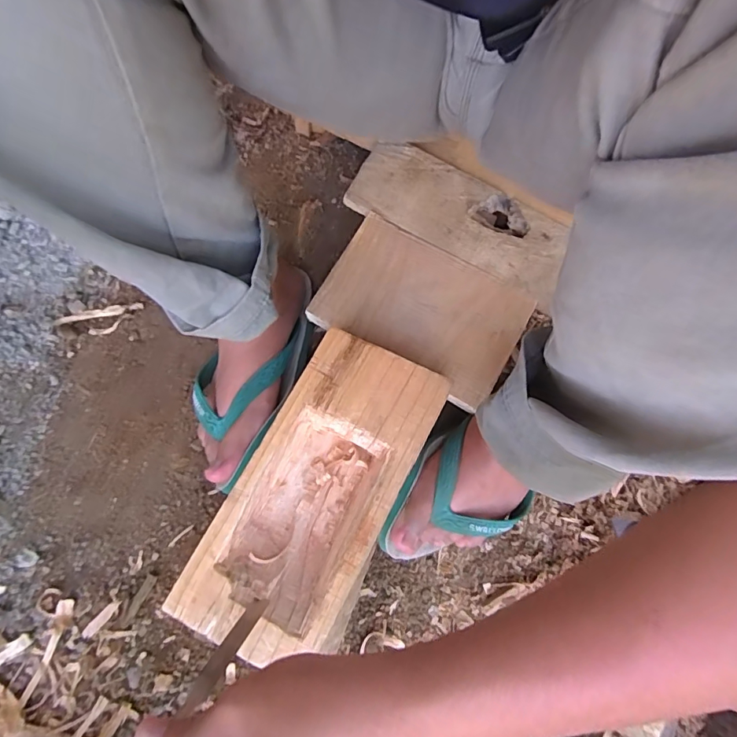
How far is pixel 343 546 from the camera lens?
1.194 ft

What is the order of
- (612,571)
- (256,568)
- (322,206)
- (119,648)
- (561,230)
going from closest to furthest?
(612,571)
(256,568)
(119,648)
(561,230)
(322,206)

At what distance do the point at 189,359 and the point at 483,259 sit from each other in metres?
0.329

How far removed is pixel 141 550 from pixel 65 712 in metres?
0.130

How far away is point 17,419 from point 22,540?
0.114 metres

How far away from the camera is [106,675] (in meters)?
0.400

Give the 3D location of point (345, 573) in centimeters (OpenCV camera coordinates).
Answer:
(-1.7, 15.7, 35.4)

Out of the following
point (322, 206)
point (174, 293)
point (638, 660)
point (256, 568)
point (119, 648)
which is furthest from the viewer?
point (322, 206)

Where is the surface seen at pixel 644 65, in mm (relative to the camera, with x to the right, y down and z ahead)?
(66, -73, 112)

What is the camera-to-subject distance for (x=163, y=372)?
1.636ft

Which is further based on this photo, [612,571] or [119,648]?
[119,648]

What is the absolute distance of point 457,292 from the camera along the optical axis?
18.01 inches

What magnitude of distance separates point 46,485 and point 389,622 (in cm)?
34.7

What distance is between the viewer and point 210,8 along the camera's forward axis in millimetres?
212

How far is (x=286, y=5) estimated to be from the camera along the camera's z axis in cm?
23.2

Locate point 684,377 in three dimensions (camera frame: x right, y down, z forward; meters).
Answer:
(0.092, 0.002, 0.134)

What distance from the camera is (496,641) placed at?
7.80 inches

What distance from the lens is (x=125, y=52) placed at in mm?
187

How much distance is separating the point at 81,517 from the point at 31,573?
5.9 centimetres

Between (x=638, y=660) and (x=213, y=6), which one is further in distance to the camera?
(x=213, y=6)

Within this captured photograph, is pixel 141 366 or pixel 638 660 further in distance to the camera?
pixel 141 366

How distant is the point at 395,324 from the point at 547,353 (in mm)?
190

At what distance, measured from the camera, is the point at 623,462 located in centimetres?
18.3
